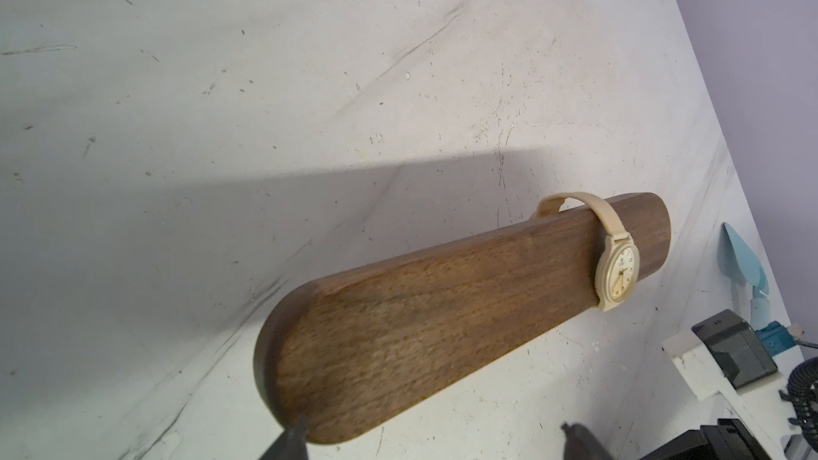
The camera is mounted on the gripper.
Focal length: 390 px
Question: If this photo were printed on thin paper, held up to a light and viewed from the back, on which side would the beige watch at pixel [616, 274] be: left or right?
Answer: left

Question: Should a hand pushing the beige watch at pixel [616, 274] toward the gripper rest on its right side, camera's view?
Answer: yes

